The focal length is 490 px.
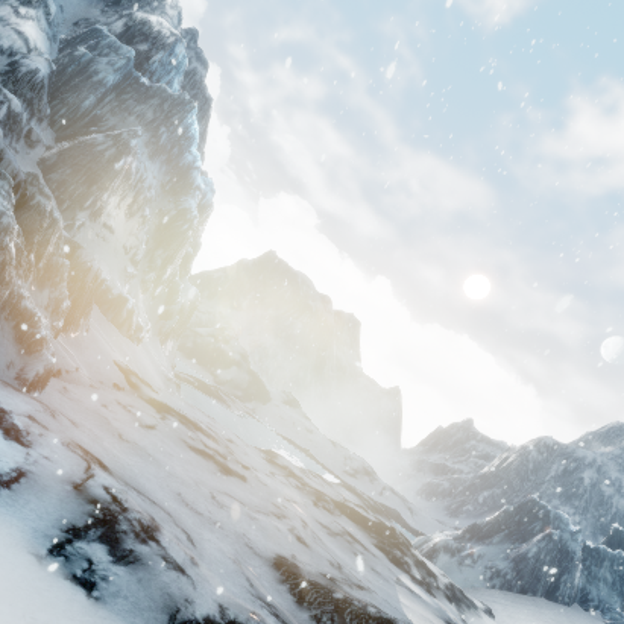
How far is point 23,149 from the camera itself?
21606 millimetres

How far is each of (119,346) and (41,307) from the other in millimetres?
7426

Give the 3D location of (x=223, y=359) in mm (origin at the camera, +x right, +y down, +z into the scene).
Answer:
(-10858, 5754, 58773)

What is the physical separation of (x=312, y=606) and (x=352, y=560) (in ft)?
25.1

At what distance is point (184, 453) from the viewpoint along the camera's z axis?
49.8 feet

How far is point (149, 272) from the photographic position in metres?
27.4

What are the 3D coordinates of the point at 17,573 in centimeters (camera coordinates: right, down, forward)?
(-358, 316, 574)

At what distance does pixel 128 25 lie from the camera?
3018 centimetres

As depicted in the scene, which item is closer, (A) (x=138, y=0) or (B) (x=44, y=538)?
(B) (x=44, y=538)

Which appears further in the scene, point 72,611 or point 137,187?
point 137,187

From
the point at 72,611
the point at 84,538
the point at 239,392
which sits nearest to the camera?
the point at 72,611

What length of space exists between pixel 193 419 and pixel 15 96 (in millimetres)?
16336

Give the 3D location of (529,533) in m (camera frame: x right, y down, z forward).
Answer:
(13.86, 14.25, 31.44)

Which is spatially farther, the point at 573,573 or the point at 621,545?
the point at 621,545

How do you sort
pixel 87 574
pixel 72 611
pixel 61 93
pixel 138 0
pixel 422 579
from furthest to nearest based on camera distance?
pixel 138 0
pixel 61 93
pixel 422 579
pixel 87 574
pixel 72 611

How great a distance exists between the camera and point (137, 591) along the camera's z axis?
6.70 meters

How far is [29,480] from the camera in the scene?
7439 mm

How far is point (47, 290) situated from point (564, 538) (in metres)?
32.4

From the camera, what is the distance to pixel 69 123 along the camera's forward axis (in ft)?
81.2

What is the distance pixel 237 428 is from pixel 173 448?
2049cm

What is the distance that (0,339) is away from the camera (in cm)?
1077

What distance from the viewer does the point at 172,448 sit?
14701 millimetres

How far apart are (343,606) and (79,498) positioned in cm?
605
